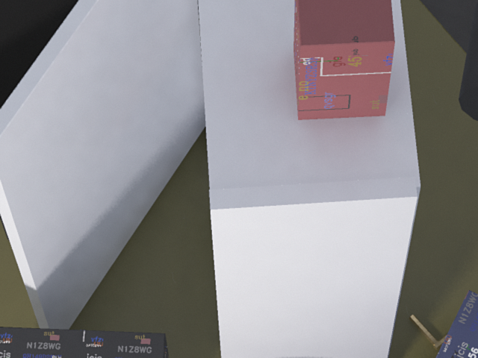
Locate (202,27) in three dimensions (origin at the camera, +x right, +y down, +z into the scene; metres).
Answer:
(-0.030, -0.123, 1.542)

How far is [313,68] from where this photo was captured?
142.5cm

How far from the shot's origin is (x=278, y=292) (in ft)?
5.45

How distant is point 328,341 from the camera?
5.890ft

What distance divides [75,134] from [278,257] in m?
0.22

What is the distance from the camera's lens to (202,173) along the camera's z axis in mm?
2040

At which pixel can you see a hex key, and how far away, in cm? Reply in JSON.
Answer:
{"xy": [427, 333], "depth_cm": 195.9}

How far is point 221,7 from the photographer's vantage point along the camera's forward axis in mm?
1549

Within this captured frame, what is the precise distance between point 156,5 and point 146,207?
362 millimetres

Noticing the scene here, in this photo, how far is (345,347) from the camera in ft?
5.96

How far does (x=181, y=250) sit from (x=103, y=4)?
49.0 centimetres

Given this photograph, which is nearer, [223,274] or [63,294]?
[223,274]

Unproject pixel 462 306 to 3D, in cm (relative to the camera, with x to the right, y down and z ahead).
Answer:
(19.7, 11.3, 167.4)

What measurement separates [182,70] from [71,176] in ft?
0.68

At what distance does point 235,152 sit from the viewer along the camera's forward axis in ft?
4.91

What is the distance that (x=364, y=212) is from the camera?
1.50 m

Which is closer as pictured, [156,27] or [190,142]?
[156,27]

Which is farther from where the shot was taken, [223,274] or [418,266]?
[418,266]
